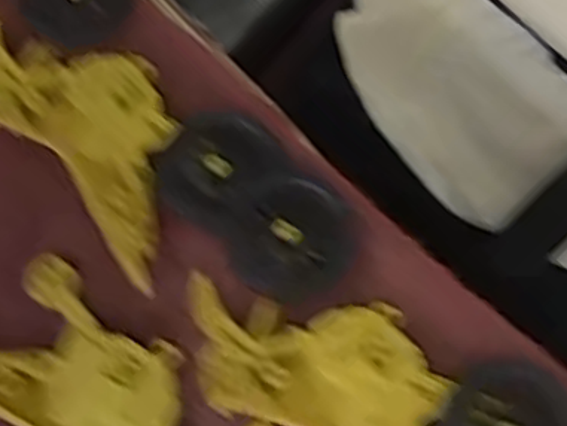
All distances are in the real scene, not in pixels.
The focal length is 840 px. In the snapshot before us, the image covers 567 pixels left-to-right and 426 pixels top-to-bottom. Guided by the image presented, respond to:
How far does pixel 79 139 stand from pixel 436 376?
133mm

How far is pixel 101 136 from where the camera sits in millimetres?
275

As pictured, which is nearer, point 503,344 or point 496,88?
point 503,344

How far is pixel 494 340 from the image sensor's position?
0.816ft

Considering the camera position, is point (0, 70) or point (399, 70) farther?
point (399, 70)

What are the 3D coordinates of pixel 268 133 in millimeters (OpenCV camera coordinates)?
(-5, -26, 275)

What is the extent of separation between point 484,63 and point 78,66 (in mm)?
197

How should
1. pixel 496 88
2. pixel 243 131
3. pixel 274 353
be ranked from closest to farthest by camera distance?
pixel 274 353 < pixel 243 131 < pixel 496 88

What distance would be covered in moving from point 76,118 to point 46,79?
19mm

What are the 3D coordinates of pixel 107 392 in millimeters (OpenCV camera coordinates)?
(-50, 50, 256)

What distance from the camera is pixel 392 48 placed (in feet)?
1.31

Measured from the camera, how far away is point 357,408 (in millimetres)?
242

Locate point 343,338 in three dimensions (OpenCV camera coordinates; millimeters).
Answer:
(18, 36, 247)

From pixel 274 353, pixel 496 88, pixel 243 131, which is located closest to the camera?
pixel 274 353

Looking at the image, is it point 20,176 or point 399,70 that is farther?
point 399,70

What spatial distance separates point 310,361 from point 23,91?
0.13 meters

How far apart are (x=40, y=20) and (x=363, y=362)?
0.529ft

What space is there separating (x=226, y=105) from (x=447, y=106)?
0.513ft

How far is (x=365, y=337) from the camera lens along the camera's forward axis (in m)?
0.25

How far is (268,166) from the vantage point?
0.873ft

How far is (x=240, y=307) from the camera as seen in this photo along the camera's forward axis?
0.25 m

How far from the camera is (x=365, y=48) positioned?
0.40m

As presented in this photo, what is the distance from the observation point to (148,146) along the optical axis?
0.27 m
